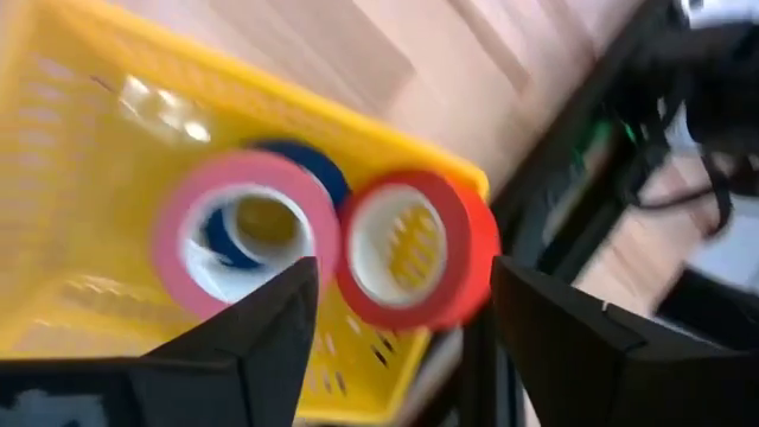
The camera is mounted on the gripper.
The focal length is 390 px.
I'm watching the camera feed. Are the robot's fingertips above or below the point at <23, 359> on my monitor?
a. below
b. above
b.
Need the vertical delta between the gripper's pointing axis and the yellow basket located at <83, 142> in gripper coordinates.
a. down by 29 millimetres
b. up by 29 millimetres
b.
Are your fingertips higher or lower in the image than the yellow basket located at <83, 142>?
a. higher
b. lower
b.
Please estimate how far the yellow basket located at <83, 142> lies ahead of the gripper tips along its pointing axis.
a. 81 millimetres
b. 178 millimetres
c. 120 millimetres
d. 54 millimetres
d.
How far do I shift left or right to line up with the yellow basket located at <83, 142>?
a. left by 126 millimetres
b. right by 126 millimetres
a.
